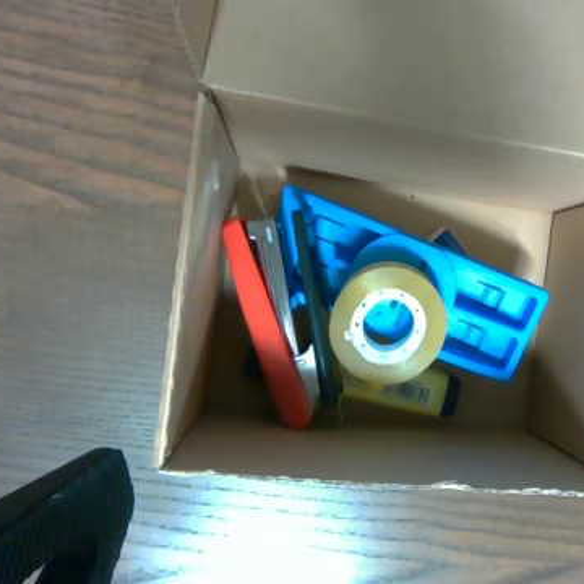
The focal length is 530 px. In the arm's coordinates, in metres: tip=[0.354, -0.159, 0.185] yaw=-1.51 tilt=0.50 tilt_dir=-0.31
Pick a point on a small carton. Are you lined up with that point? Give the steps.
Small carton: pixel (505, 120)
Spot straight below the gripper: (305, 366)
Offset right in the image ≈ 0.072 m
Offset up in the image ≈ 0.102 m
Image right, in the arm's axes = (cos(yaw), sin(yaw)) = (cos(-1.51), sin(-1.51)) = (0.061, -0.998)
Image up, in the arm's axes = (-sin(yaw), cos(yaw)) = (0.998, 0.061)
Move = offset right · image right + offset up · image up = 0.072 · (0.061, -0.998) + 0.102 · (0.998, 0.061) = (0.106, -0.066) m
Target = tip + move = (0.354, -0.159) + (0.106, -0.066) = (0.460, -0.225) m
Length of the move = √(0.106² + (-0.066)²) = 0.125 m
Lined up (within 0.02 m)? 0.125 ≥ 0.02, so no
